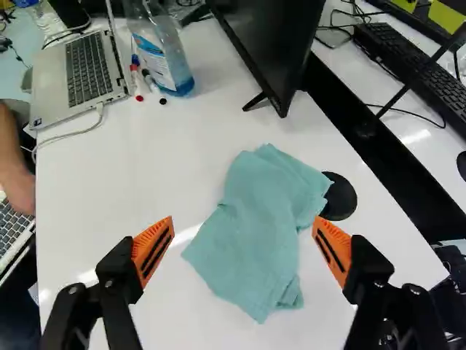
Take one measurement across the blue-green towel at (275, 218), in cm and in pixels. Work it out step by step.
Actual size ≈ 25.0 cm
Endpoints: (230, 302), (305, 165)
Apparent size = √((305 − 230)² + (302 − 165)²) = 156 px
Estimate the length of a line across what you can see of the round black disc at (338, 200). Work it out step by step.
Actual size ≈ 8.3 cm
Endpoints: (337, 220), (340, 175)
Apparent size = √((340 − 337)² + (220 − 175)²) = 45 px
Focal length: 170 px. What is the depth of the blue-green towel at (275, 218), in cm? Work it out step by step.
Depth = focal length × actual size ÷ apparent size = 170 × 25.0 ÷ 156 = 27.2 cm
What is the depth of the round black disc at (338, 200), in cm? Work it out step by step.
Depth = focal length × actual size ÷ apparent size = 170 × 8.3 ÷ 45 = 31.4 cm
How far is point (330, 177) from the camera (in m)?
0.317
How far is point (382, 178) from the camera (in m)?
0.327
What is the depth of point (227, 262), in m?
0.253
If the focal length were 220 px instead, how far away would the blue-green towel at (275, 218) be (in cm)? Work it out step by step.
Depth = focal length × actual size ÷ apparent size = 220 × 25.0 ÷ 156 = 35.3 cm
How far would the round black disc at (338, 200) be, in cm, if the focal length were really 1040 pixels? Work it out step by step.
Depth = focal length × actual size ÷ apparent size = 1040 × 8.3 ÷ 45 = 191.8 cm
